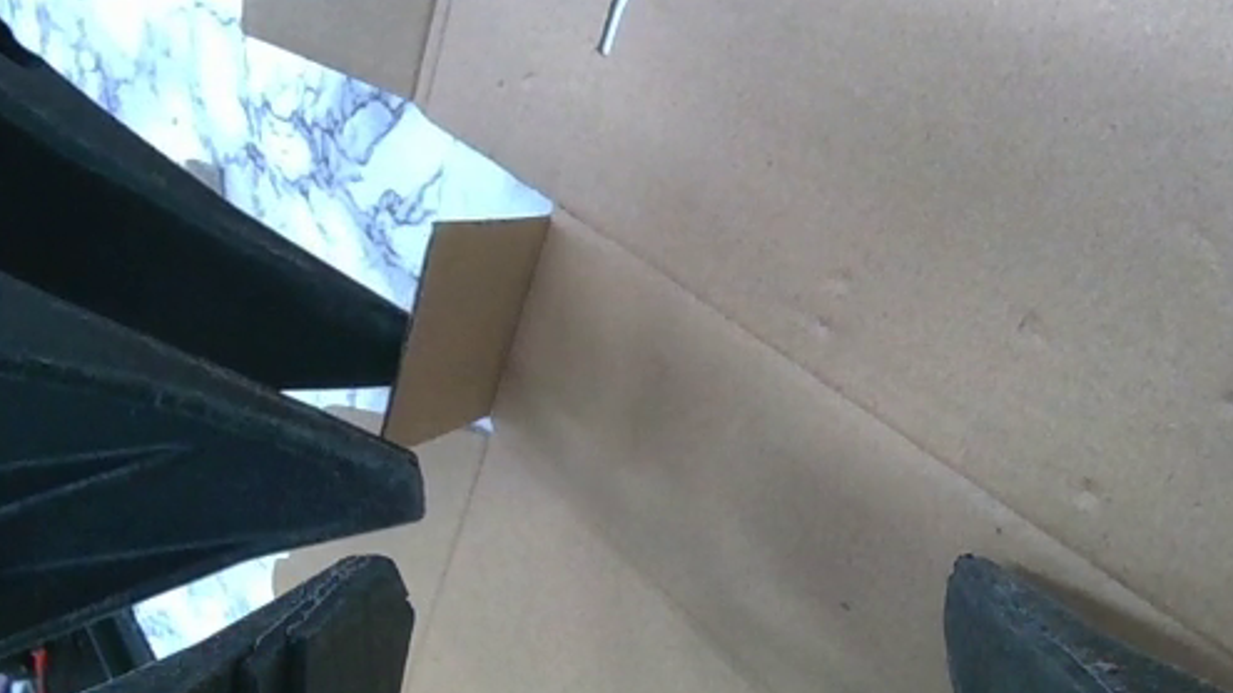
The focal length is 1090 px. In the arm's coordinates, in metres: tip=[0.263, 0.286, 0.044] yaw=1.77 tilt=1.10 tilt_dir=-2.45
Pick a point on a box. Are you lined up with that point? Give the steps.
Box: at (1157, 188)
Where the gripper would land, going straight down: (817, 564)
Gap right in the picture ≈ 0.055 m
Gap up in the picture ≈ 0.050 m
Picture right, in the arm's axes = (cos(yaw), sin(yaw)) = (cos(1.77), sin(1.77)) = (-0.198, 0.980)
Picture up, in the arm's axes = (-sin(yaw), cos(yaw)) = (-0.980, -0.198)
Move = gap right × picture right + gap up × picture up = 0.055 × (-0.198, 0.980) + 0.050 × (-0.980, -0.198) = (-0.060, 0.044) m
New position = tip + move = (0.263, 0.286) + (-0.060, 0.044) = (0.203, 0.330) m
Length of the move = √((-0.060)² + 0.044²) = 0.074 m
Lined up (within 0.02 m)? 0.074 ≥ 0.02, so no
